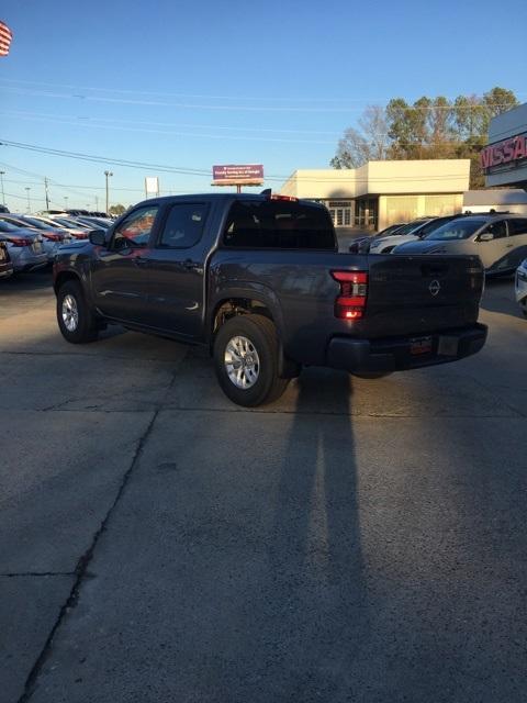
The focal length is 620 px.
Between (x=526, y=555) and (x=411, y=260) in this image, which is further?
(x=411, y=260)

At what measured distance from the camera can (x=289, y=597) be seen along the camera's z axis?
2959 mm

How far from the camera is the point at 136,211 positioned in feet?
24.6

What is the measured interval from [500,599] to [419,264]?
294cm

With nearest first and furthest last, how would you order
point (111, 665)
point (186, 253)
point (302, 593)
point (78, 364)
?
1. point (111, 665)
2. point (302, 593)
3. point (186, 253)
4. point (78, 364)

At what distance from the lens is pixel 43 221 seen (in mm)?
26188

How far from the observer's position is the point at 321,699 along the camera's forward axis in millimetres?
2328

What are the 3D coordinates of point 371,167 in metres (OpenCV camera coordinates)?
(9.70, -16.50, 55.56)

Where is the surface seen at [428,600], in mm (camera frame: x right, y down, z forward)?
(786, 1182, 2945)

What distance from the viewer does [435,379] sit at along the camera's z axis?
23.4 ft

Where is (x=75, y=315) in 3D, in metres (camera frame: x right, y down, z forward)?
(-2.61, -0.49, 8.58)

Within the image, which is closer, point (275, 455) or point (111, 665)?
point (111, 665)

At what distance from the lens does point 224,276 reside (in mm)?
5941

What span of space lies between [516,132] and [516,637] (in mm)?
30337

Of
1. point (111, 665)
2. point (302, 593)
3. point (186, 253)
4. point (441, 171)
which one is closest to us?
point (111, 665)

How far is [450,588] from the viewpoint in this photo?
3043 mm

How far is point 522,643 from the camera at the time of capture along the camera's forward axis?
2637 mm

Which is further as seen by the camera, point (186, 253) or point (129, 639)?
point (186, 253)

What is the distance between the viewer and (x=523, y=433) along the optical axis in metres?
5.26

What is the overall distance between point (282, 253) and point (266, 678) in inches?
147

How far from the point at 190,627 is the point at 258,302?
3416mm

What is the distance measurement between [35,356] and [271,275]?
4079mm

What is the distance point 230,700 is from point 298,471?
2169 mm
